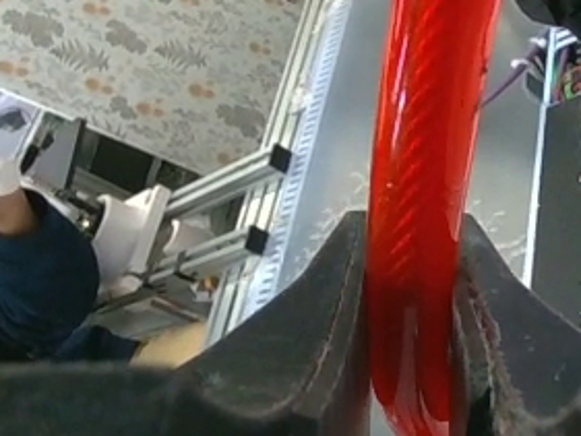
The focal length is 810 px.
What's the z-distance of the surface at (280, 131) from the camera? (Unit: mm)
The camera is 1013 mm from the surface at (280, 131).

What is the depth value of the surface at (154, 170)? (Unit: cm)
I'd estimate 235.5 cm.

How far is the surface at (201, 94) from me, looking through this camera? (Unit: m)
Looks like 2.372 m.

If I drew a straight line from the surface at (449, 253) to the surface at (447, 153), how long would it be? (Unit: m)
Around 0.015 m.

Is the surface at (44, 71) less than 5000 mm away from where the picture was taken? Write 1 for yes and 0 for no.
1

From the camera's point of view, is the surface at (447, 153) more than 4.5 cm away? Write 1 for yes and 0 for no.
1

